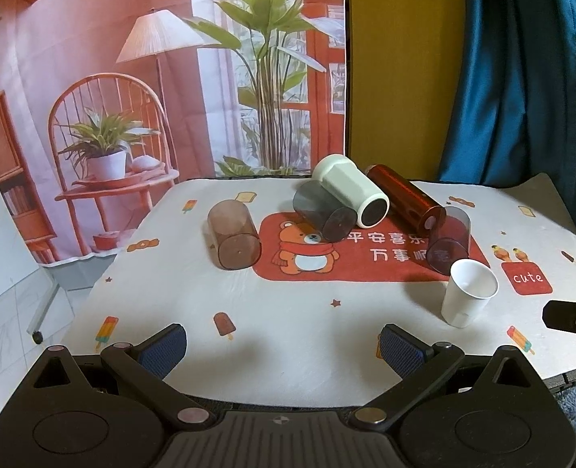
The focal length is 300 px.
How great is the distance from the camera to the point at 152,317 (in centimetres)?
34.9

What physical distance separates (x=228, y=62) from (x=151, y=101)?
8.94 inches

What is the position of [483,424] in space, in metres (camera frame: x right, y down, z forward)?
(0.044, 0.041, 0.046)

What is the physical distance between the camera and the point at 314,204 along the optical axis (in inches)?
17.94

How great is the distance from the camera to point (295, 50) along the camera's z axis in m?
0.668

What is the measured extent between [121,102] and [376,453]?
878mm

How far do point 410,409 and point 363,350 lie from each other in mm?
265

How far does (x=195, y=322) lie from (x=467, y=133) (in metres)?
0.647

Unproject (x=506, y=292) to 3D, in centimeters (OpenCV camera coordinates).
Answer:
(32.4, 8.0, 35.3)

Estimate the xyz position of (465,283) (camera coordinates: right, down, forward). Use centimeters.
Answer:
(22.2, 5.8, 32.6)

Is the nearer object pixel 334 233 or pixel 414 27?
pixel 334 233

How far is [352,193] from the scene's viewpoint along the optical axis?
47.1cm

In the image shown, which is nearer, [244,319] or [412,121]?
[244,319]

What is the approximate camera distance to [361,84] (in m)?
0.705

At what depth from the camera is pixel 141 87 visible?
0.660 m

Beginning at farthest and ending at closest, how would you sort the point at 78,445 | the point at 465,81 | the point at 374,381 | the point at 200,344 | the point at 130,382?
1. the point at 465,81
2. the point at 200,344
3. the point at 374,381
4. the point at 130,382
5. the point at 78,445

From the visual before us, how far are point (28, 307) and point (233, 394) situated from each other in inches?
52.15

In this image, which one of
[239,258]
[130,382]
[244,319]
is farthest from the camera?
[239,258]

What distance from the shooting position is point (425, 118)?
632 millimetres

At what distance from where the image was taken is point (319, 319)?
0.346 m

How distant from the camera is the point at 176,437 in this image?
0.157 ft

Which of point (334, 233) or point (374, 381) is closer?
point (374, 381)

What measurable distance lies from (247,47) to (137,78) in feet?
0.967
